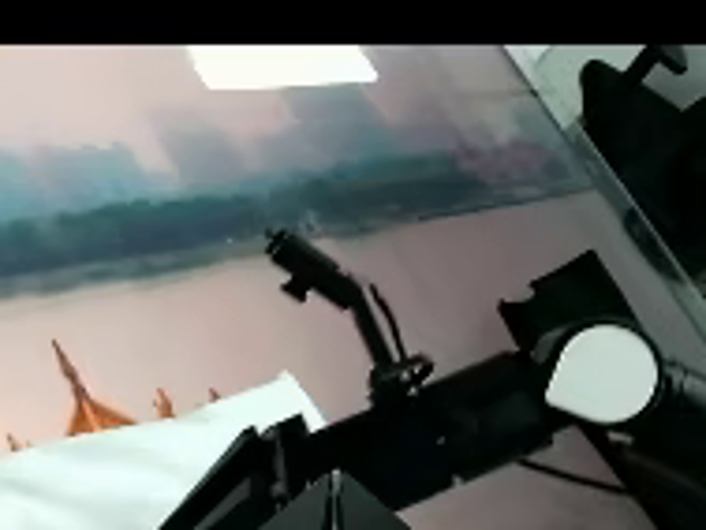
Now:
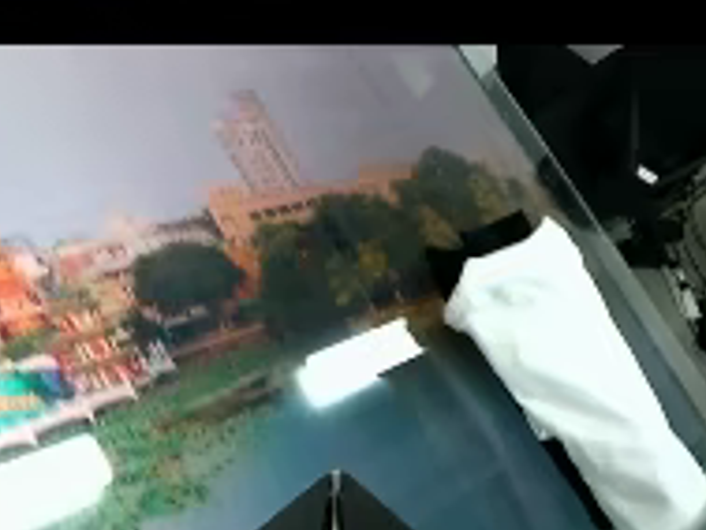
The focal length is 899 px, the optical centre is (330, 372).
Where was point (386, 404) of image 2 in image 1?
hidden
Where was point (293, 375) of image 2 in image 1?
hidden
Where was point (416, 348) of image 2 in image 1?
hidden
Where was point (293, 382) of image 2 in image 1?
hidden
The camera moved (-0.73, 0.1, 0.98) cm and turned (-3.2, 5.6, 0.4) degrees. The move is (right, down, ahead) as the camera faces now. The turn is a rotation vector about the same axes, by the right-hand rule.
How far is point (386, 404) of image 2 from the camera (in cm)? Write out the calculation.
Same point in image 1: hidden, so can't triangulate
Depth by eye ≈ 75.6 cm
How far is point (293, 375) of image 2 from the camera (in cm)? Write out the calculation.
Same point in image 1: hidden, so can't triangulate
Depth by eye ≈ 70.7 cm
